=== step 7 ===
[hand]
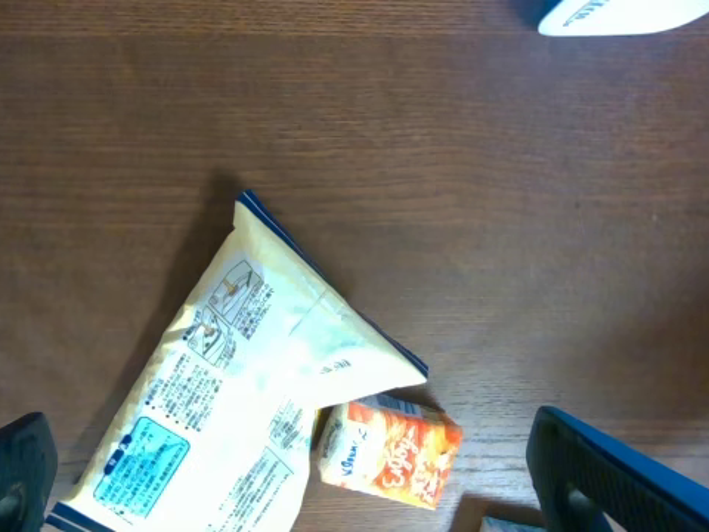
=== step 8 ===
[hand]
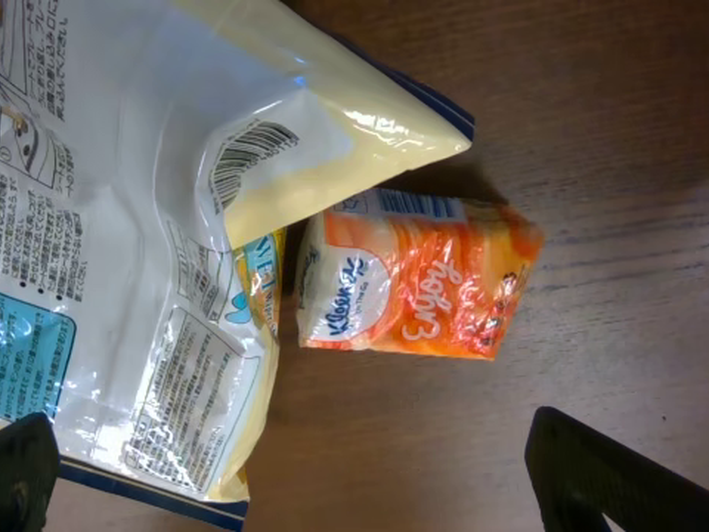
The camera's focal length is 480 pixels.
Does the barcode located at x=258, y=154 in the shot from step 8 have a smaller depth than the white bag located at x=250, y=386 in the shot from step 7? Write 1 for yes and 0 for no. 1
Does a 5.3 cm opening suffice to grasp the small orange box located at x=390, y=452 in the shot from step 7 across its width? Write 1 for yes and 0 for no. 0
